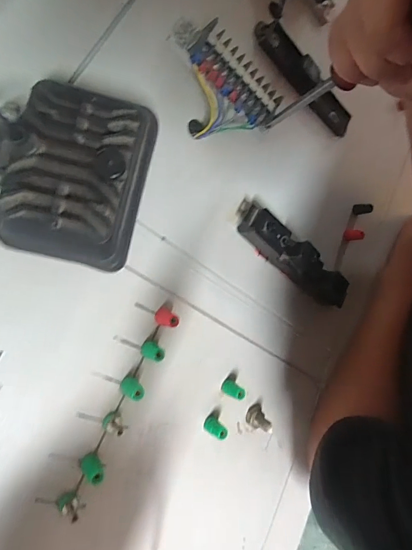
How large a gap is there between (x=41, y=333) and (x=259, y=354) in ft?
0.647

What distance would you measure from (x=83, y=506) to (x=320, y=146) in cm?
39.1

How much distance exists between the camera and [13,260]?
239mm

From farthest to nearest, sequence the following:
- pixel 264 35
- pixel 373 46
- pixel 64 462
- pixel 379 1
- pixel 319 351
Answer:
pixel 319 351
pixel 264 35
pixel 64 462
pixel 373 46
pixel 379 1

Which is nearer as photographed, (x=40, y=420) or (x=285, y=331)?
(x=40, y=420)

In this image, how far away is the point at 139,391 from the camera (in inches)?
10.65

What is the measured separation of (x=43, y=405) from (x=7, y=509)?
2.53 inches

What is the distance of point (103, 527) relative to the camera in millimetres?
288

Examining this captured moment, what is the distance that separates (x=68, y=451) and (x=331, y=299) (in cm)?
26.6

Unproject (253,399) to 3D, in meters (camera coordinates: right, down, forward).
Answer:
(0.046, 0.116, 0.353)

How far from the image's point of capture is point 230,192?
0.328 m

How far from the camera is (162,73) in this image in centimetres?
28.1

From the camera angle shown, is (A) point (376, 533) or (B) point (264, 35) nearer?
(A) point (376, 533)

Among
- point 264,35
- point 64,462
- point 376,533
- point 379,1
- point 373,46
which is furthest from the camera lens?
point 264,35

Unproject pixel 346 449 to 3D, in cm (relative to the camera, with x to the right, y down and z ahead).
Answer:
(11.7, 14.3, 30.9)

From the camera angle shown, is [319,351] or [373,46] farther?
[319,351]

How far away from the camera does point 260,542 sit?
367 mm

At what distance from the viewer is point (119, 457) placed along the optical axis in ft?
0.941

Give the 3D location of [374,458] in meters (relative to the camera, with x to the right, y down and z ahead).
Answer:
(0.129, 0.139, 0.284)

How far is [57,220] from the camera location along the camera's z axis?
0.653 feet

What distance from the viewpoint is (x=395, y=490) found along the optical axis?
0.819 ft

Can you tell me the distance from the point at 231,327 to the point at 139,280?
0.338 feet

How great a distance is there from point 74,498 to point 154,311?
0.138 meters
